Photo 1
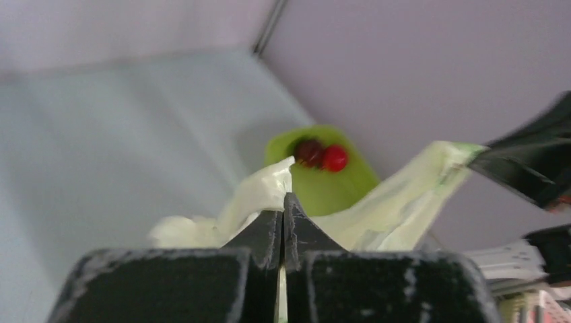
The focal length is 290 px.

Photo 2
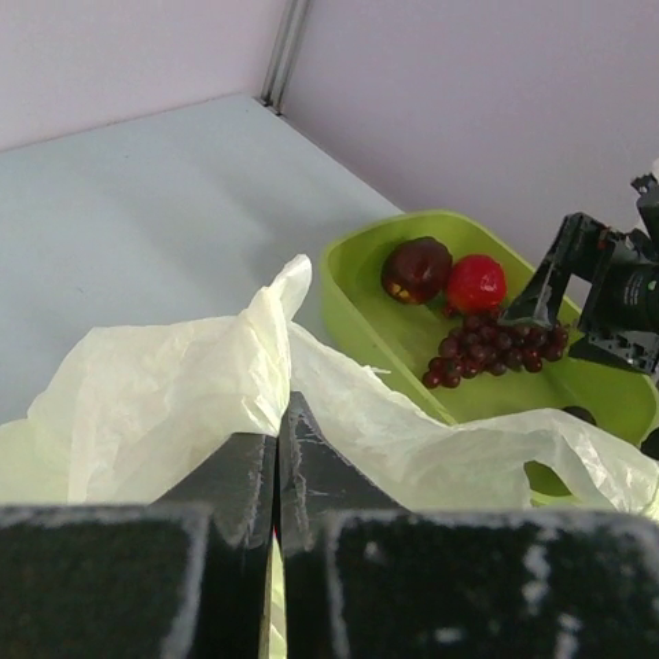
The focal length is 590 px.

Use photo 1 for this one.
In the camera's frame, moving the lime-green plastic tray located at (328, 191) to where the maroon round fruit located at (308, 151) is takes 5.5cm to the left, 10.5cm up and 3.0cm back.
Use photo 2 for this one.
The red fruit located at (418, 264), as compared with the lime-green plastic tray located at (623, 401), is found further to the left in the image.
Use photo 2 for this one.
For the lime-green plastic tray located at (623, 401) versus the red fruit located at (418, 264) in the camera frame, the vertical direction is down.
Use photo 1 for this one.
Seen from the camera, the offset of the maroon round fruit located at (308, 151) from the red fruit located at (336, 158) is 7.5cm to the left, 1.8cm up and 2.4cm back.
